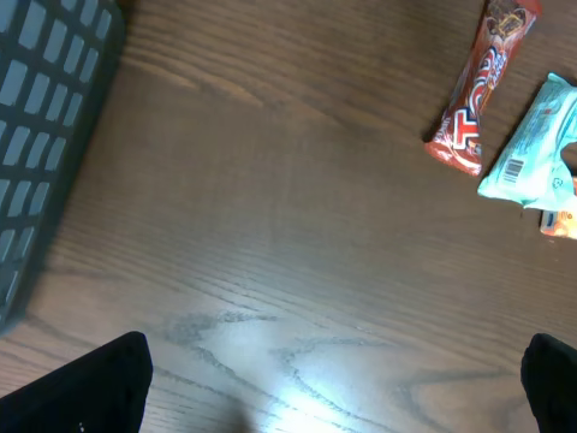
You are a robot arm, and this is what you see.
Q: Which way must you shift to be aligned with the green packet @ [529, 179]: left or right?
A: Right, I think.
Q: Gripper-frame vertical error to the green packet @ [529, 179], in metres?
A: You'd move 0.045m down.
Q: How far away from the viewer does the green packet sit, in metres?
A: Roughly 0.332m from the viewpoint.
